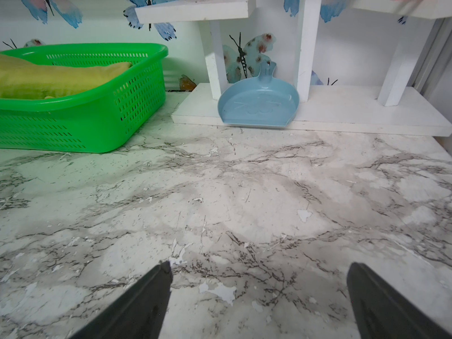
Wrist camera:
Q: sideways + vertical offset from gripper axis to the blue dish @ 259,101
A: 0.7 cm to the right, 3.2 cm up
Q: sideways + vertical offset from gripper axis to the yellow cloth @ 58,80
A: 27.6 cm to the left, 7.2 cm up
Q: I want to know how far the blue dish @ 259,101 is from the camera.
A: 36.4 cm
